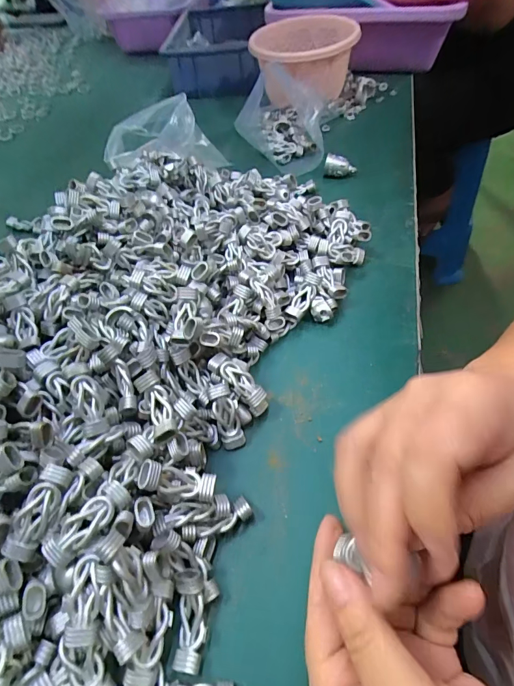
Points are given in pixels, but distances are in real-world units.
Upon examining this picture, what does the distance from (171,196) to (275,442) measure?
0.842 ft

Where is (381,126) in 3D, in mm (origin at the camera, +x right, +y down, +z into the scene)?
(172, -299, 539)

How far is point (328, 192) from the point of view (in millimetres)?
453

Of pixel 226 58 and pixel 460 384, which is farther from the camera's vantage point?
pixel 226 58

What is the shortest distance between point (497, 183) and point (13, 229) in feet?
5.536

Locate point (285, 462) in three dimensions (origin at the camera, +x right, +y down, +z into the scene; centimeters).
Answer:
(1.9, 8.0, 26.1)

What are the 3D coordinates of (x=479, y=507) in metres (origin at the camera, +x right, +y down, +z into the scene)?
(0.094, 0.070, 0.165)

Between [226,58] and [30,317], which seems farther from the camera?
[226,58]

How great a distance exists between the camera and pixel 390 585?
5.88 inches

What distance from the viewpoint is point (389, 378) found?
299 mm

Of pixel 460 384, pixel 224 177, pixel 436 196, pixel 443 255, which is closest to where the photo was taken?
pixel 460 384

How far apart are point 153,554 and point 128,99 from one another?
0.876 m

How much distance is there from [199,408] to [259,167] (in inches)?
14.74

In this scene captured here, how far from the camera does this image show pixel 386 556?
15.3cm

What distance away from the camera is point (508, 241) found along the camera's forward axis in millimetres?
1338

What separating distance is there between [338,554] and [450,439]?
0.291ft

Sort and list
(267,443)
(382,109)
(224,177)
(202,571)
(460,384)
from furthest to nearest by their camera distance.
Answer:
(382,109) > (224,177) > (267,443) > (202,571) > (460,384)

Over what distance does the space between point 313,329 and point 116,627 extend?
23.8cm

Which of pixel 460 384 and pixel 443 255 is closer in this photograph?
pixel 460 384

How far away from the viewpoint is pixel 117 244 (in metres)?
0.302

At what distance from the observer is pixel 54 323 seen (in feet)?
0.919

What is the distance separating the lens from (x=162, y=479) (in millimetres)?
224

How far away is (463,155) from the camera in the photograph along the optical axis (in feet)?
3.193
